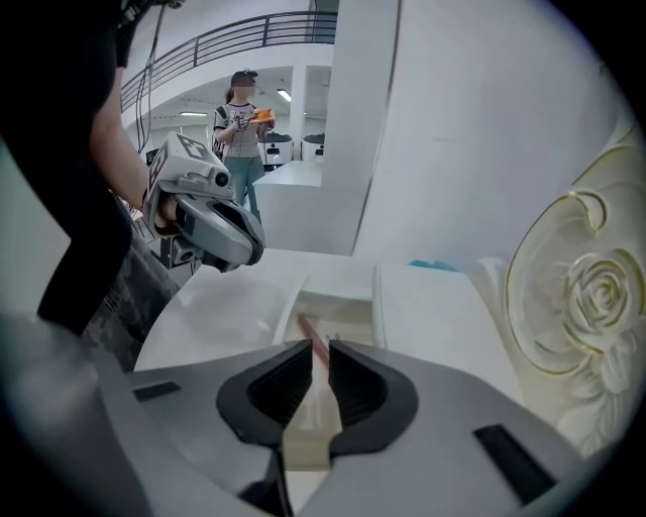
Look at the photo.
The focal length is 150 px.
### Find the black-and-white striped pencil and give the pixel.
No black-and-white striped pencil visible

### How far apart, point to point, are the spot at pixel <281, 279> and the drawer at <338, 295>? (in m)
Approximately 0.127 m

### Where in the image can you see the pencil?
<309, 334>

